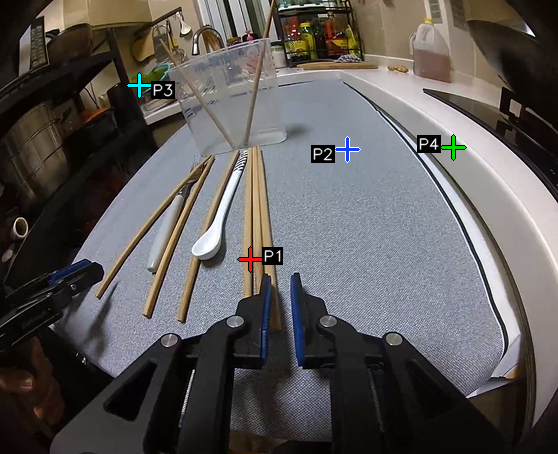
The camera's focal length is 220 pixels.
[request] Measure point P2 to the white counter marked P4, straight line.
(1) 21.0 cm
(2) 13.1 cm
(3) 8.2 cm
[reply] 2
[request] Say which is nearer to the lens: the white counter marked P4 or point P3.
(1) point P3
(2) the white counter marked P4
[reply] 2
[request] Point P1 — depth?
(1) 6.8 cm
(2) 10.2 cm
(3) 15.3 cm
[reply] 3
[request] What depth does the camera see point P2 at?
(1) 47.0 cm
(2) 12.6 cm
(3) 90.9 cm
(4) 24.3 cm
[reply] 4
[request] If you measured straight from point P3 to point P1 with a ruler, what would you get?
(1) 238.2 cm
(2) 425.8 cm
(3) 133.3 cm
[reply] 3
